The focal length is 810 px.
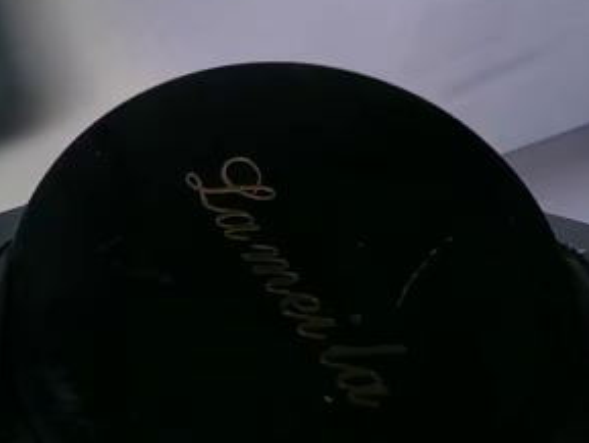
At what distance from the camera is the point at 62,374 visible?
0.224ft

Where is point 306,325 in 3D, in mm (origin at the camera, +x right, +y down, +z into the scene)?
(1, 9, 73)

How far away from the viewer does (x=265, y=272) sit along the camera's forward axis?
0.075 meters

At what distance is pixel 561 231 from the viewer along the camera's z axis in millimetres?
86

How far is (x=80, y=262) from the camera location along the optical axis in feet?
0.239

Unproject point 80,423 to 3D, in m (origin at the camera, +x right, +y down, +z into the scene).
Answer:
(-0.018, 0.017, 0.067)

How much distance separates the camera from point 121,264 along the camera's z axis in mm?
73

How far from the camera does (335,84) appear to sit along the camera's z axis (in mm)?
84

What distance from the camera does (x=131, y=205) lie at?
76 mm

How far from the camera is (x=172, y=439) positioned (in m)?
0.067

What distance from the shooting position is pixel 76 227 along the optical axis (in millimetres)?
74

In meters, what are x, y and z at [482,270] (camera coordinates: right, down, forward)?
(0.017, 0.004, 0.077)
